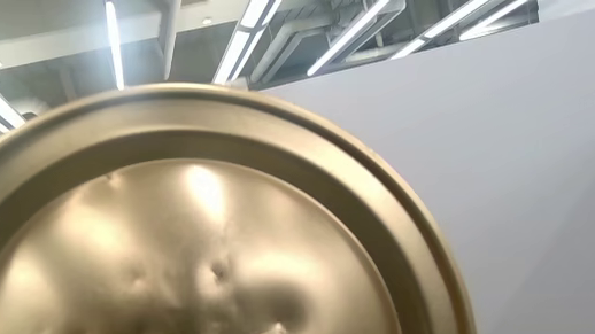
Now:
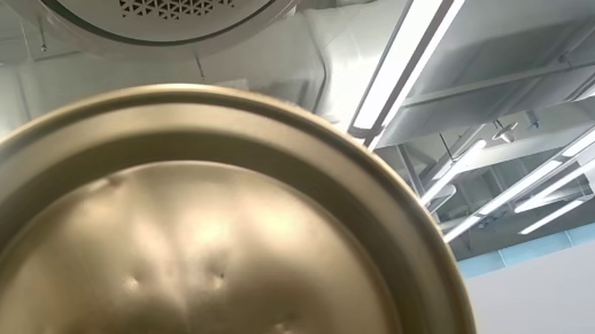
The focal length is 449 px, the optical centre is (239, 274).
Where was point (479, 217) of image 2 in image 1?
[424, 41]
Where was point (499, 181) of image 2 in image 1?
[450, 0]
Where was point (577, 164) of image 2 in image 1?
out of view
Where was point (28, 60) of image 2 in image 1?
out of view
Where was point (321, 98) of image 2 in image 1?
out of view
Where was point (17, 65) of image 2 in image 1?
out of view
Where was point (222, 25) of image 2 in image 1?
out of view
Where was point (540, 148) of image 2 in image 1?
out of view
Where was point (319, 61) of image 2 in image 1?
out of view
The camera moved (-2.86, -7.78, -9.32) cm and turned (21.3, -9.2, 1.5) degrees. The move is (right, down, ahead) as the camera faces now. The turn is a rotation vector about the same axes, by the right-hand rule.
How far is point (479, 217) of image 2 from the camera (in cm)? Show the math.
In image 1: (424, 41)
Lens distortion: small
Without the rotation = (424, 41) rotated by (-21.3, 9.2, -1.5) degrees = (484, 211)
Disparity in y = 211 - 217 = -6 px, too small to triangulate
Depth by eye: about 517.1 cm
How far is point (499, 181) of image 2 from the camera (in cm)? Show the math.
In image 1: (450, 0)
Lens distortion: small
Without the rotation = (450, 0) rotated by (-21.3, 9.2, -1.5) degrees = (502, 176)
Disparity in y = 176 - 181 = -5 px, too small to triangulate
Depth by eye: about 509.1 cm
